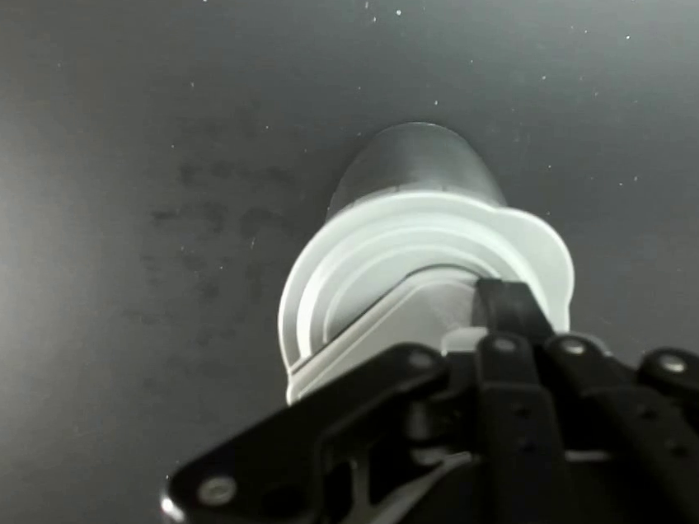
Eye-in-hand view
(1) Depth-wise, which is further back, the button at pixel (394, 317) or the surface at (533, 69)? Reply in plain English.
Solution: The surface at (533, 69) is further away.
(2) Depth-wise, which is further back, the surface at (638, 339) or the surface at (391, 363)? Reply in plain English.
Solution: The surface at (638, 339) is further away.
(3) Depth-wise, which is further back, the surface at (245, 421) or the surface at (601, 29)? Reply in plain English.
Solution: The surface at (245, 421) is further away.
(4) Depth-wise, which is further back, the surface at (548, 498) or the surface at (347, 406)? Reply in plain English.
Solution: The surface at (347, 406) is further away.
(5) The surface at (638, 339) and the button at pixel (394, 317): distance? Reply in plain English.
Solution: approx 325 millimetres
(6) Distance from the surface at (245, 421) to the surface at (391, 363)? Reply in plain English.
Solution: Approximately 382 millimetres.
